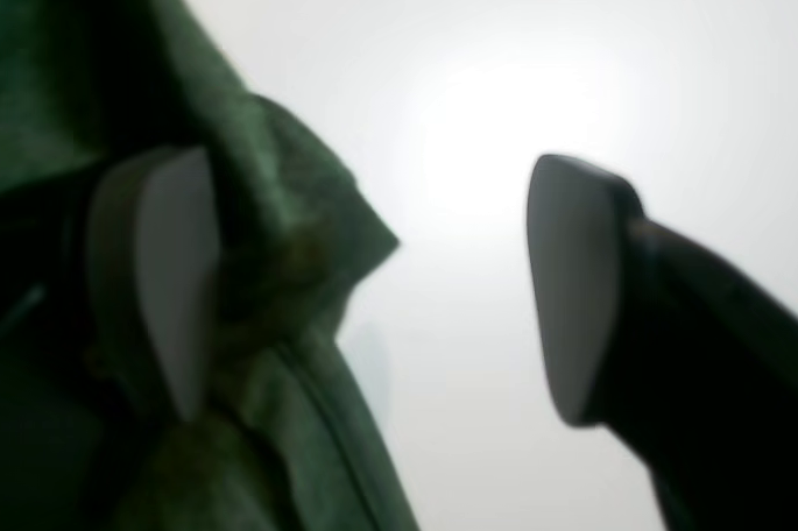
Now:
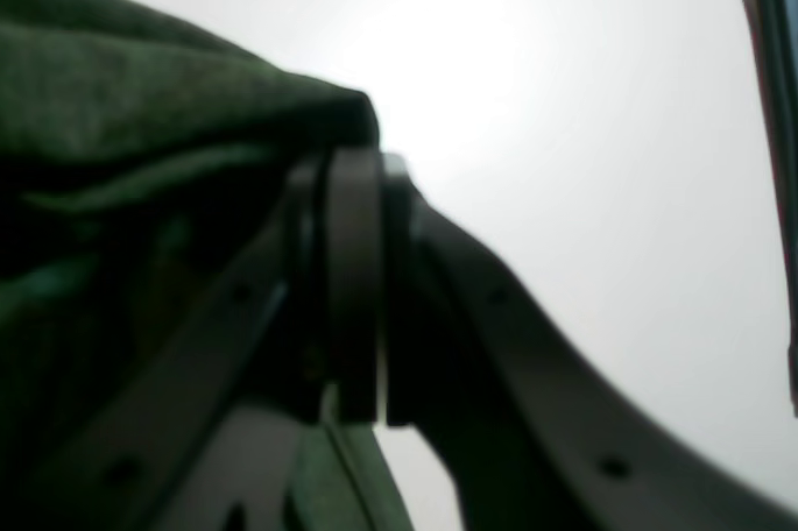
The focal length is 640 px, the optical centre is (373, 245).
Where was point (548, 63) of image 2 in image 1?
[700, 162]
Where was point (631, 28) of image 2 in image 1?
[782, 142]
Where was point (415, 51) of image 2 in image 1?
[587, 130]
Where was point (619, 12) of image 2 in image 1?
[772, 125]
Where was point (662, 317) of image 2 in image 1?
hidden
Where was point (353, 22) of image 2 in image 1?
[540, 94]
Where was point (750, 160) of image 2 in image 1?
out of view
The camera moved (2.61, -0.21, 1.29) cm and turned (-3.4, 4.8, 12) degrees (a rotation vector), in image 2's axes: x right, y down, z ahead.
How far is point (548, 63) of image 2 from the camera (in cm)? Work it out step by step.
In image 1: (700, 162)
Lens distortion: small
With the camera's turn undone = (700, 162) rotated by (3.4, -4.8, -12) degrees = (612, 68)
Disparity in x = 612 - 548 = 64 px
Pixels from centre = 612 - 373 = 239 px
Depth = (focal length * move right - pixels from centre * move ahead) / disparity = (640 * 2.61 - 239 * 1.29) / 64 = (1670.4 - 308.31) / 64 = 1362.09 / 64 = 21.3 cm
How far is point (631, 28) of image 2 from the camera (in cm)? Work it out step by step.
In image 1: (782, 142)
Lens distortion: small
With the camera's turn undone = (782, 142) rotated by (3.4, -4.8, -12) degrees = (683, 33)
Disparity in x = 683 - 631 = 52 px
Pixels from centre = 683 - 373 = 310 px
Depth = (focal length * move right - pixels from centre * move ahead) / disparity = (640 * 2.61 - 310 * 1.29) / 52 = (1670.4 - 399.9) / 52 = 1270.5 / 52 = 24.4 cm
